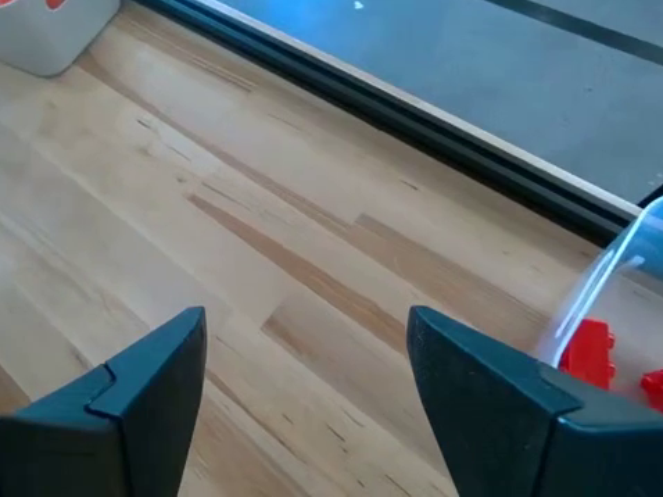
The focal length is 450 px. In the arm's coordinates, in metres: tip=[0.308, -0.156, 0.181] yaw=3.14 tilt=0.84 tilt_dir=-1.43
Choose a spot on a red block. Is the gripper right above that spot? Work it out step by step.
Red block: at (586, 364)
Where the gripper would land: (333, 416)
Gap right in the picture ≈ 0.138 m
Gap up in the picture ≈ 0.021 m
Picture right, in the arm's axes = (cos(yaw), sin(yaw)) = (cos(3.14), sin(3.14)) = (-1.000, 0.002)
Picture up, in the arm's axes = (-sin(yaw), cos(yaw)) = (-0.002, -1.000)
Move = gap right × picture right + gap up × picture up = 0.138 × (-1.000, 0.002) + 0.021 × (-0.002, -1.000) = (-0.138, -0.021) m
Goal = tip + move = (0.308, -0.156) + (-0.138, -0.021) = (0.170, -0.177) m
Distance to move = √((-0.138)² + (-0.021)²) = 0.140 m
Lined up (within 0.02 m)? 0.140 ≥ 0.02, so no
